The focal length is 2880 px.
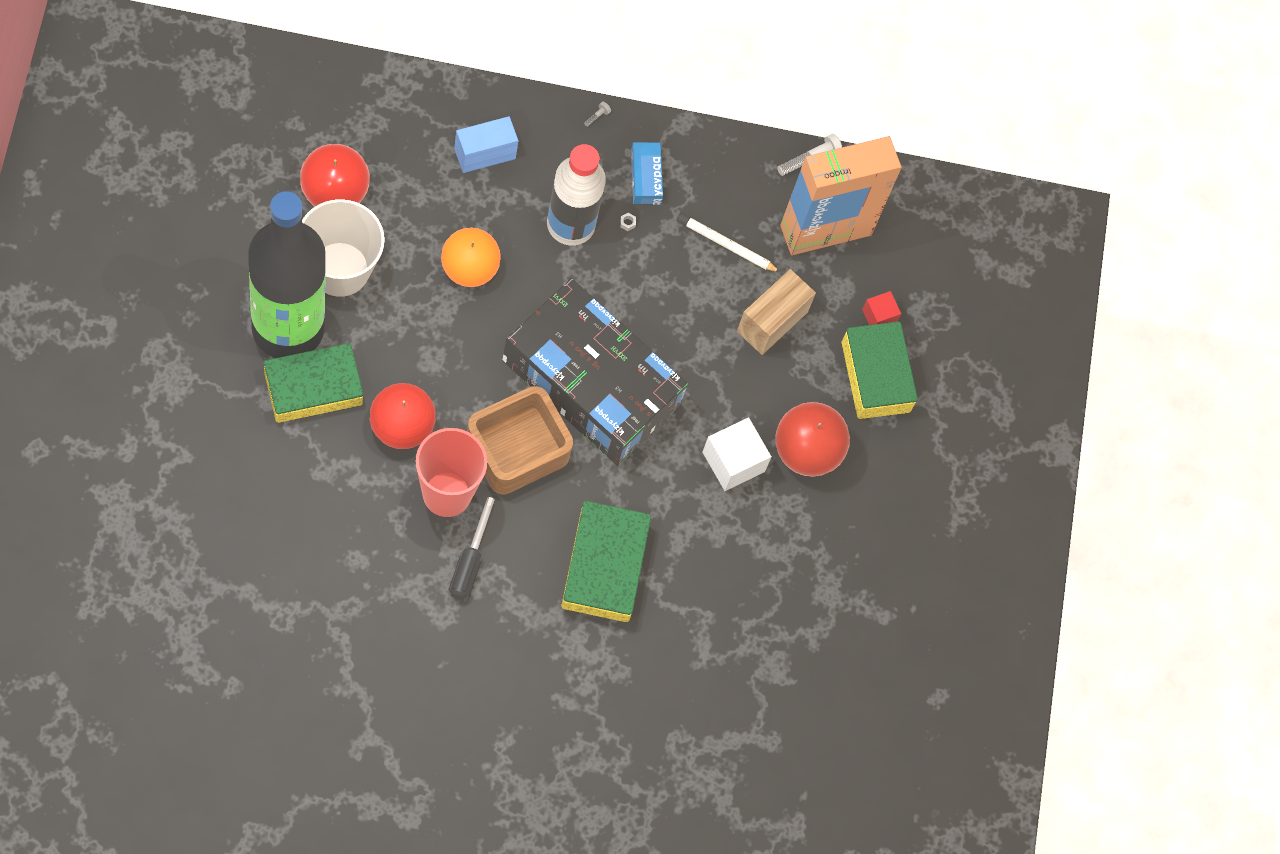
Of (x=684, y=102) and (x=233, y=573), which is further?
(x=684, y=102)

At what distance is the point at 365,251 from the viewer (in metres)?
3.048

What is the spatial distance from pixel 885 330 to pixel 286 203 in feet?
2.235

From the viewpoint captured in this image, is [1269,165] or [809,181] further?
[1269,165]

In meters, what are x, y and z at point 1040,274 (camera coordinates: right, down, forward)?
(0.436, -0.166, 3.141)

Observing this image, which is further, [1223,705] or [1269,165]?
[1269,165]

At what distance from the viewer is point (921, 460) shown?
3.049 meters

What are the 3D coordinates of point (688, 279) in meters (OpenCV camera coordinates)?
(0.052, -0.158, 3.093)

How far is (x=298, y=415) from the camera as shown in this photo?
2.980m

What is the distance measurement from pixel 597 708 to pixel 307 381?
0.450 meters

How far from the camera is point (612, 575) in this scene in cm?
293.2

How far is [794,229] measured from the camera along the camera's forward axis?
3077 millimetres

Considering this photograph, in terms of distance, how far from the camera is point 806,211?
118.72 inches

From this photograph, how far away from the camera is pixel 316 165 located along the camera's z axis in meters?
3.023

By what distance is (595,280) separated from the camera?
3.081 metres

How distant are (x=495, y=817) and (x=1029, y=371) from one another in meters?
0.755

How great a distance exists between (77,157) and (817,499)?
86.5 cm
